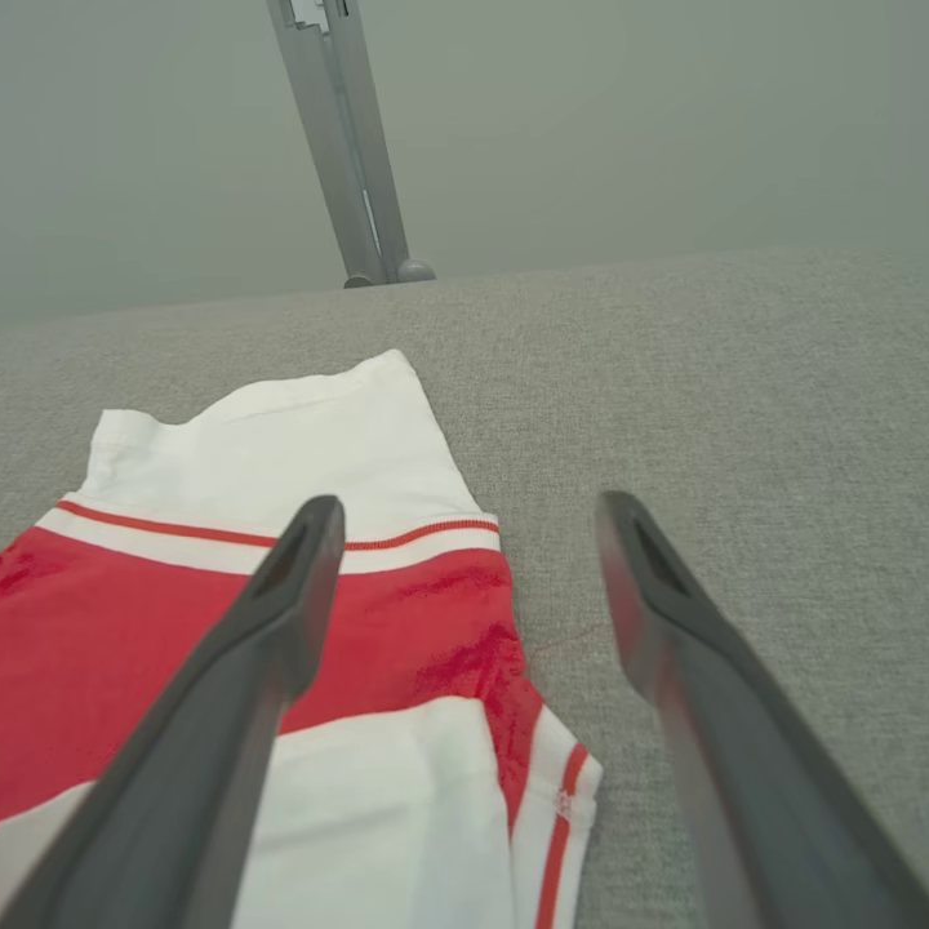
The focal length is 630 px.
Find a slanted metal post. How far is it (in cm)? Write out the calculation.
Location: (349, 142)
Endpoints: (309, 151), (383, 130)
Span in pixels = sqrt((383 - 309)^2 + (151 - 130)^2) = 77 px
Real span: about 6.7 cm
Depth = focal length * real span / span in pixels = 630 * 6.7 / 77 = 54.8 cm
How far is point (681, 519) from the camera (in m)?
0.20
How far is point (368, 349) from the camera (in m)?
0.30
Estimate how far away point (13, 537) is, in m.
0.24
